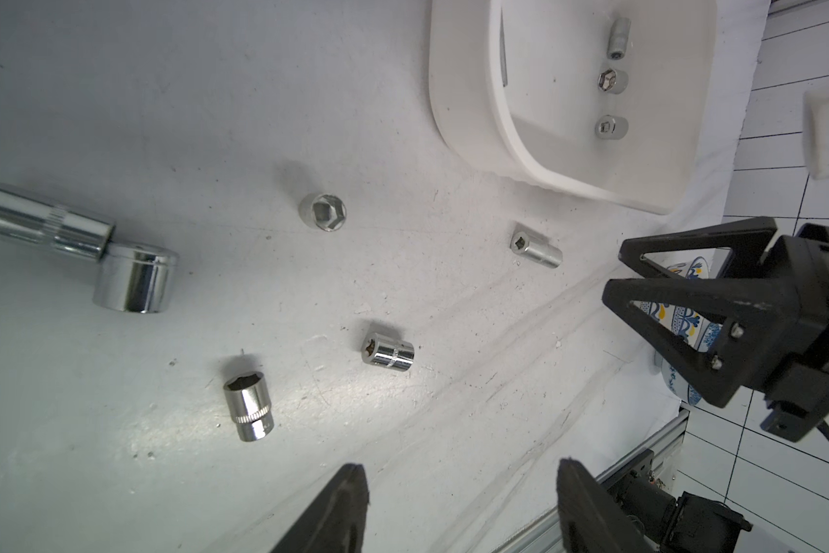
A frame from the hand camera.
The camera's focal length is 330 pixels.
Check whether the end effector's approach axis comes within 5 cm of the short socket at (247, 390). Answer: no
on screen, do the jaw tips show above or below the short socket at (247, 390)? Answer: below
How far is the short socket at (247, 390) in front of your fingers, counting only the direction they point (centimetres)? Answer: 4.5 cm
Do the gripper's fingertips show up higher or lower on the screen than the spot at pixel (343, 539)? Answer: higher
